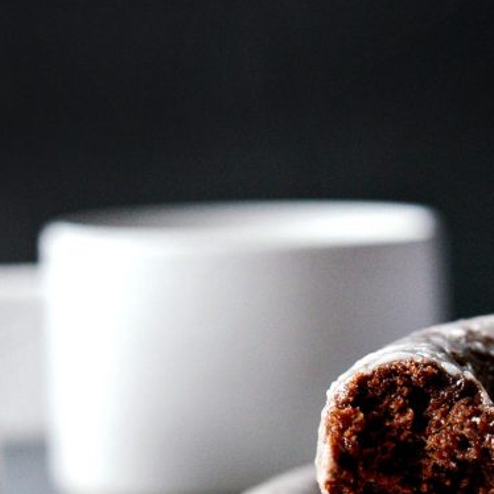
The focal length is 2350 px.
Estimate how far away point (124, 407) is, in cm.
52.9
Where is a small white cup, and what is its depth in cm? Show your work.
Position in the image: (213, 344)
Edge pixels: (49, 447), (429, 210)
Apparent span = sqrt((429 - 49)^2 + (447 - 210)^2) = 448 px
Physical span ≈ 10.0 cm
Distance = focal length * physical span / apparent span = 2350 * 10.0 / 448 = 52.5 cm
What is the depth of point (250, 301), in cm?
52.0
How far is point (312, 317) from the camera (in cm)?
52.2
